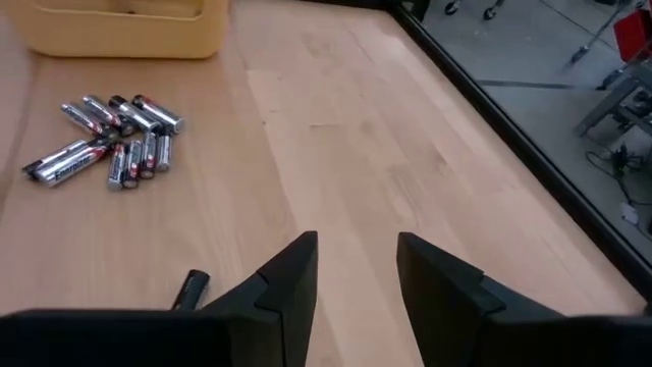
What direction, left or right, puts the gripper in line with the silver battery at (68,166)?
left
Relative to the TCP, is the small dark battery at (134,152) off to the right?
no
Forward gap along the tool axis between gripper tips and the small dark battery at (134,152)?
152 millimetres
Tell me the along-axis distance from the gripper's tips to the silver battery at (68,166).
127 millimetres
